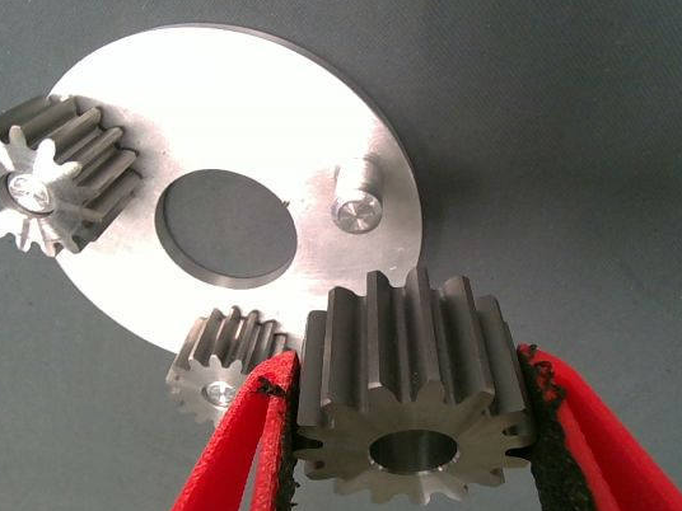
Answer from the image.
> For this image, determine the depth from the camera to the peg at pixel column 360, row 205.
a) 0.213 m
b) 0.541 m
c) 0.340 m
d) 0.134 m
d
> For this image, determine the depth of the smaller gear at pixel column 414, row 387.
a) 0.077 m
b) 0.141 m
a
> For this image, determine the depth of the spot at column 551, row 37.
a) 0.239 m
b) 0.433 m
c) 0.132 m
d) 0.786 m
c
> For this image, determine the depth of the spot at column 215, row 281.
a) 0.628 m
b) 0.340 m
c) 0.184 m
c
